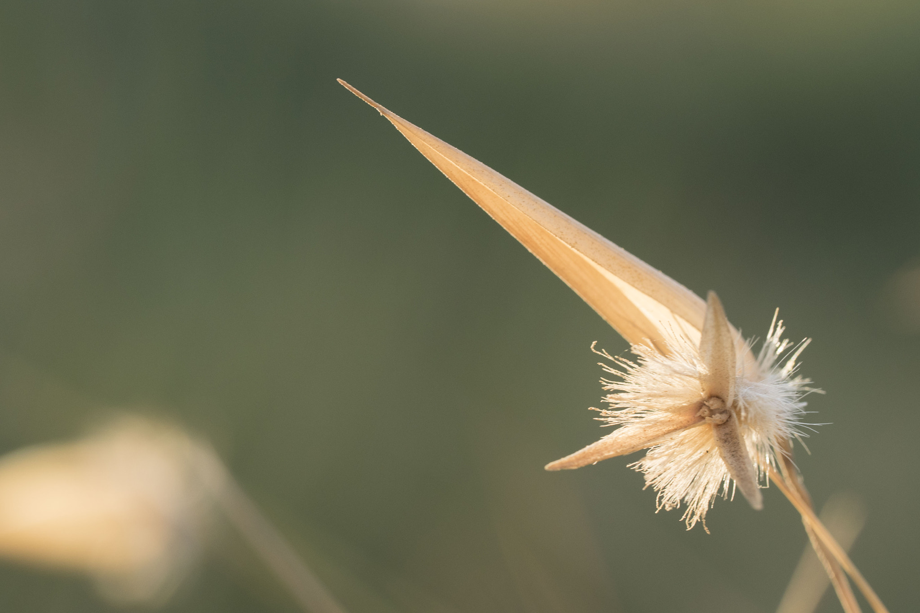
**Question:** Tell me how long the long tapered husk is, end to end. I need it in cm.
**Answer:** About 2.9 centimeters.

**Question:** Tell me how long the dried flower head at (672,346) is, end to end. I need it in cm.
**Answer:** About 3.3 centimeters.

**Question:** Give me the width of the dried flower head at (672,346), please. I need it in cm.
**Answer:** About 1.3 centimeters.

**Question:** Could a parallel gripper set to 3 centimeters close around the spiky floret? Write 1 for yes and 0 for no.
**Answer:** 1

